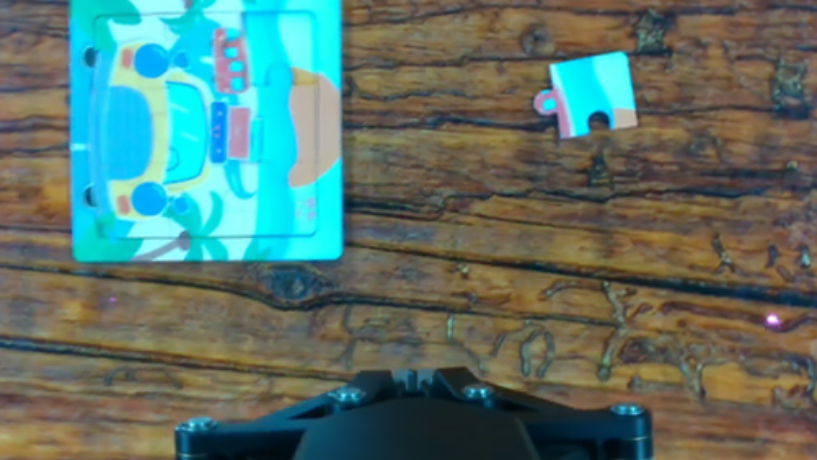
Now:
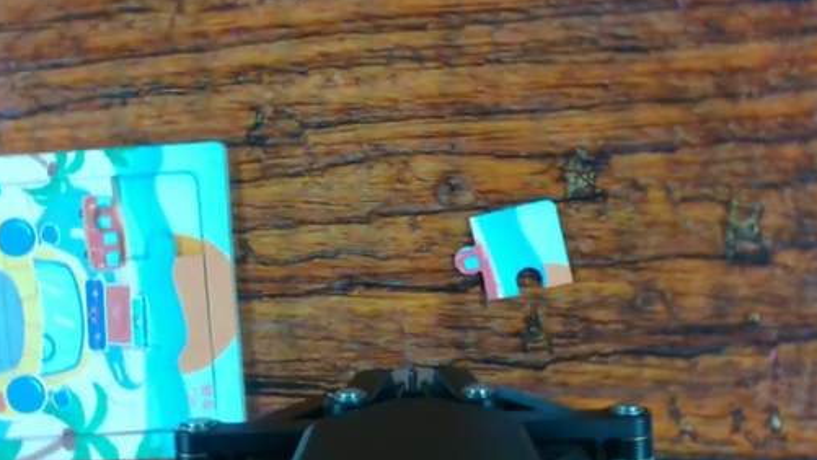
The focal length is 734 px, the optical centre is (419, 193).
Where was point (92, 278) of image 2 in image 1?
[217, 100]
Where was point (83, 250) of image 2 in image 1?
[211, 75]
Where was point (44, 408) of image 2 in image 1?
[165, 212]
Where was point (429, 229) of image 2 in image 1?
[513, 73]
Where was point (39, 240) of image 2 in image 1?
[173, 65]
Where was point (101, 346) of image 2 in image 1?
[221, 160]
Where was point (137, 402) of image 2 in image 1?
[249, 209]
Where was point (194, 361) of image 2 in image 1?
[302, 177]
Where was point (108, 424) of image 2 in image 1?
[221, 228]
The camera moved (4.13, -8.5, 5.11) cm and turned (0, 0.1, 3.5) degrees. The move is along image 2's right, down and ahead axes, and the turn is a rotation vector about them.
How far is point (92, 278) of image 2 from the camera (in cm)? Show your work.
Same point in image 1: (217, 100)
Lens distortion: small
Without the rotation = (217, 100) rotated by (0, -0.1, -3.5) degrees = (210, 113)
Parallax in y = 113 - 278 = -165 px
Pixels from centre = 113 - 193 = -80 px
Depth = (focal length * move down - pixels from centre * move ahead) / parallax = (734 * (-8.5) - (-80) * 5.11) / (-165) = (-6239 - (-408.8)) / (-165) = -5830.2 / (-165) = 35.3 cm
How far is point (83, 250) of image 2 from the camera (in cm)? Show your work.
Same point in image 1: (211, 75)
Lens distortion: small
Without the rotation = (211, 75) rotated by (0, -0.1, -3.5) degrees = (203, 88)
Parallax in y = 88 - 250 = -162 px
Pixels from centre = 88 - 193 = -105 px
Depth = (focal length * move down - pixels from centre * move ahead) / parallax = (734 * (-8.5) - (-105) * 5.11) / (-162) = (-6239 - (-536.55)) / (-162) = -5702.45 / (-162) = 35.2 cm
